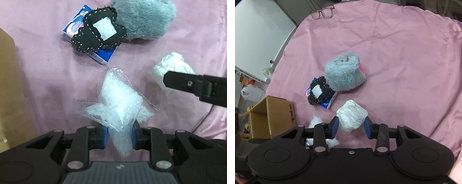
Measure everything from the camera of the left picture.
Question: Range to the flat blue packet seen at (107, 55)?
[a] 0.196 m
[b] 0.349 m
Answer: a

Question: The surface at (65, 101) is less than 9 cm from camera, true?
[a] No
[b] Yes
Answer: a

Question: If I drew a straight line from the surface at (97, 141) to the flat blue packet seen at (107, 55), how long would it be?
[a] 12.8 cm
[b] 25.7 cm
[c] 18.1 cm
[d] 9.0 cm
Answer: a

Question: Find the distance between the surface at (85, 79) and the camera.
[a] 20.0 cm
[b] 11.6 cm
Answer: a

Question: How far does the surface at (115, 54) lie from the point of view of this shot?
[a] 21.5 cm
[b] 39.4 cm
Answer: a

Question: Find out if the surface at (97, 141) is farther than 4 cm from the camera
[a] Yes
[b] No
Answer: a

